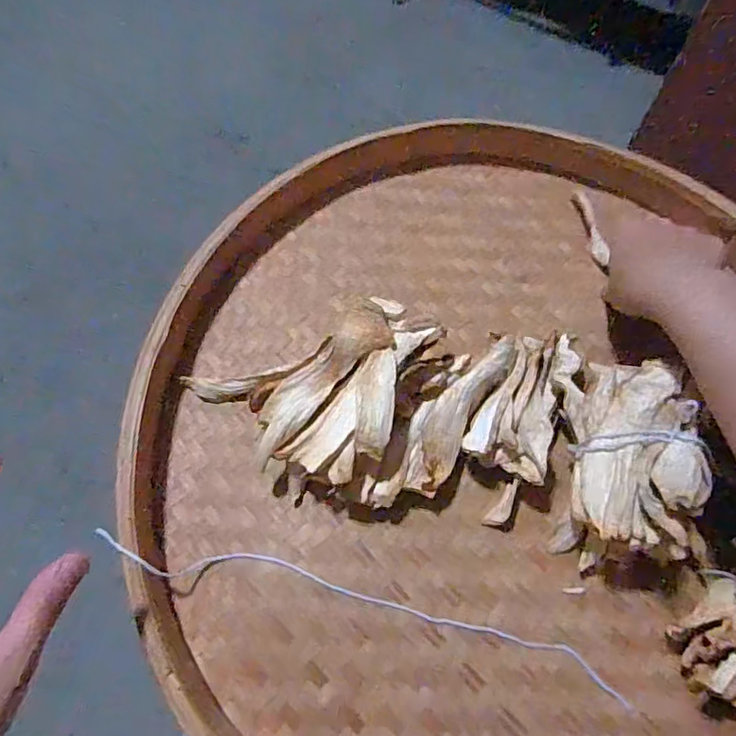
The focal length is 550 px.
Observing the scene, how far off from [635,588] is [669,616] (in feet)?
0.09

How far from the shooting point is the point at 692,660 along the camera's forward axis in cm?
36.0

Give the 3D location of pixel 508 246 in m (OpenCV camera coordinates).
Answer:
(0.131, -0.113, 0.516)

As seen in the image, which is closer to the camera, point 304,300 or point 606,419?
point 606,419

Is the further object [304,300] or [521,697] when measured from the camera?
[304,300]

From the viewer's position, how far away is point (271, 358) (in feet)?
1.52

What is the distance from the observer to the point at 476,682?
0.36m

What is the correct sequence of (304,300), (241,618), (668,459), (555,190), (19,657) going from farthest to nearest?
(555,190), (304,300), (241,618), (668,459), (19,657)

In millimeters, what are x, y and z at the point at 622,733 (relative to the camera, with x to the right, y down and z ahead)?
(163, 234, 356)

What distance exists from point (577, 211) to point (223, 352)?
35.0 centimetres

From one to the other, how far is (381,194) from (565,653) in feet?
1.34

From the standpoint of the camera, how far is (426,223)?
20.48 inches

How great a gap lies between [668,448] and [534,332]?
153mm

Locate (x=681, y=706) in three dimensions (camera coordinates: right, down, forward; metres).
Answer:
(0.205, 0.221, 0.363)

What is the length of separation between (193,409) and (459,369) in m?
0.21

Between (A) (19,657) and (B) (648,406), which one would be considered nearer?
(A) (19,657)

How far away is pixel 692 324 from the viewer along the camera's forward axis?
33.8 centimetres

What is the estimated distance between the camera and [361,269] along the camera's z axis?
49.4 centimetres

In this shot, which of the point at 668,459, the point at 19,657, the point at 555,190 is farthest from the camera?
the point at 555,190

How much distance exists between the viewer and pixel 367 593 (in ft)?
1.24

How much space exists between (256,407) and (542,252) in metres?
0.30

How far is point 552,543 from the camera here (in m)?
0.39

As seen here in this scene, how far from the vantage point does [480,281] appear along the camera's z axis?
1.632ft
